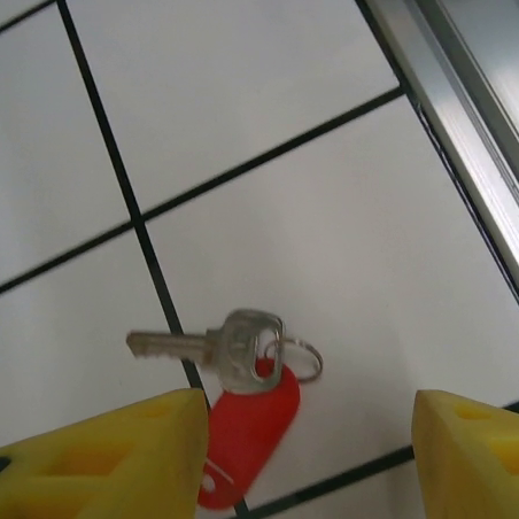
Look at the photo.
Q1. remaining fingertip advance to the bright red tag? Tell me briefly.
A1. 2.8 centimetres forward.

Q2. Side of the bright red tag with respect to the end effector: left or right? Tell me briefly.
A2. Looks like left.

Q3. left or right to line up w/ the silver key? Tell me briefly.
A3. My answer: left.

Q4. How far back from the lens is the silver key? Tell me briefly.
A4. It's 14.0 centimetres away.

